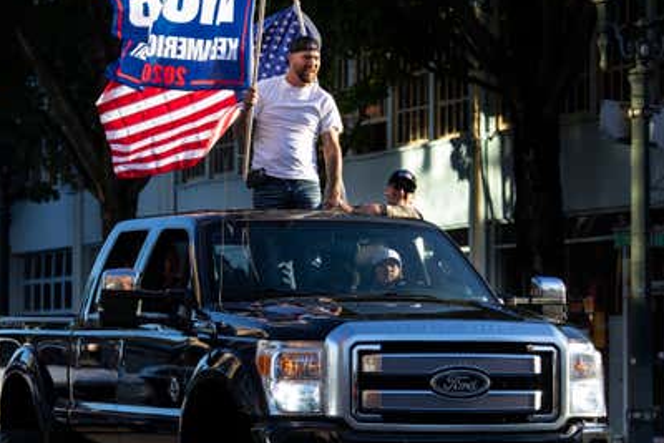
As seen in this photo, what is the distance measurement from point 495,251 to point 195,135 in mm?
15648

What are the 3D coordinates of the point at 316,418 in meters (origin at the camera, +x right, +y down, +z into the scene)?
(-0.06, 0.81, 9.48)

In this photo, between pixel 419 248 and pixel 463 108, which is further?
pixel 463 108

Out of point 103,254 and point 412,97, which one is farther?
point 412,97

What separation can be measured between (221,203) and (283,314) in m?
31.3

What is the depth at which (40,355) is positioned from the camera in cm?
1258

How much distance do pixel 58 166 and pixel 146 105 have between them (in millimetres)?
21741

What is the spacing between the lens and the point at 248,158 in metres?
13.0

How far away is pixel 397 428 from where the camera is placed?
947cm

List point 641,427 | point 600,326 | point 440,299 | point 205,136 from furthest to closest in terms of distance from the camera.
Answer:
point 600,326 > point 641,427 > point 205,136 > point 440,299

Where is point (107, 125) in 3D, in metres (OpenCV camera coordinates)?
(-1.82, -0.78, 18.86)

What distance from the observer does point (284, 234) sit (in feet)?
36.3

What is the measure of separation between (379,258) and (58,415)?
2.18m

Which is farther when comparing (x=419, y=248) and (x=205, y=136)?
(x=205, y=136)

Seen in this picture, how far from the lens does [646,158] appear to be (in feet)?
73.9

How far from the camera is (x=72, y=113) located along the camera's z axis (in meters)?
33.5

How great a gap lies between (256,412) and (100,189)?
79.7ft

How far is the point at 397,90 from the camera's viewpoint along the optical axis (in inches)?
1358

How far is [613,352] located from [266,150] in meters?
18.0

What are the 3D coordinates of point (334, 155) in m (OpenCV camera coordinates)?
(0.01, -0.38, 13.33)

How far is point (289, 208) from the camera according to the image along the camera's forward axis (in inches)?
496

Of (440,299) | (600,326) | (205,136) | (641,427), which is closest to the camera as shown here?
(440,299)

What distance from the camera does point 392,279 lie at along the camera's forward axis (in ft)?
36.1
